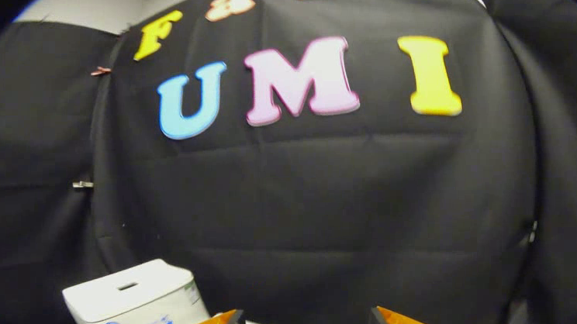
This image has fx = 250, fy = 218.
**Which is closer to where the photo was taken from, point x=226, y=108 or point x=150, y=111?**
point x=226, y=108

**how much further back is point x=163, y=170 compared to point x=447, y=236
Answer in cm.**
approximately 36.2 cm

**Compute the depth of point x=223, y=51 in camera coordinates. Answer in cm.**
approximately 97.2 cm

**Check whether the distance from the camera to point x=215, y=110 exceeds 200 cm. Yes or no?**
no

